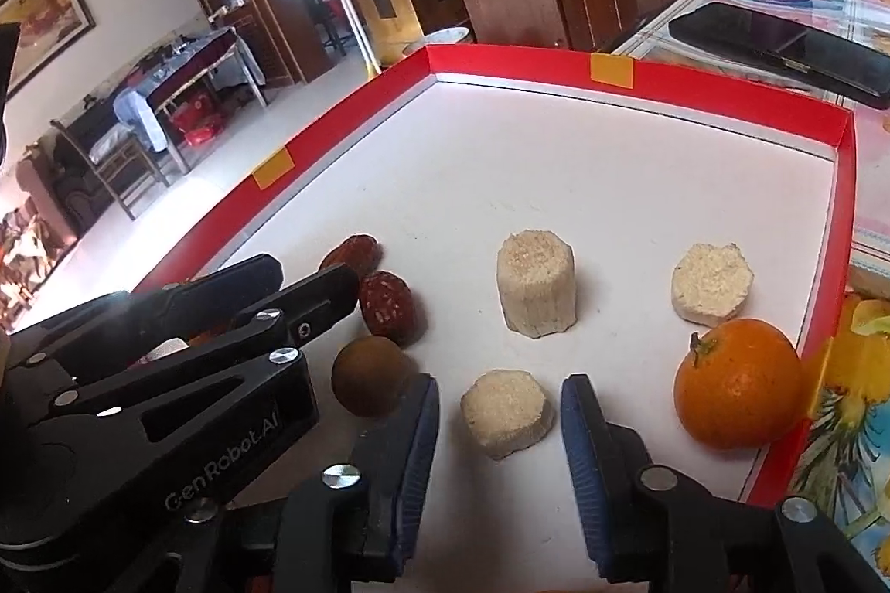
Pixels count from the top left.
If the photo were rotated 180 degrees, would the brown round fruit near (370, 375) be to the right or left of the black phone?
Right
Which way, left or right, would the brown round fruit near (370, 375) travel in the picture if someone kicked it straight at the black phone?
Right
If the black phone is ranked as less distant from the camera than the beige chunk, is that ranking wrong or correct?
Wrong
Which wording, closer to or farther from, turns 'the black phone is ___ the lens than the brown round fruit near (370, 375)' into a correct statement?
Farther from
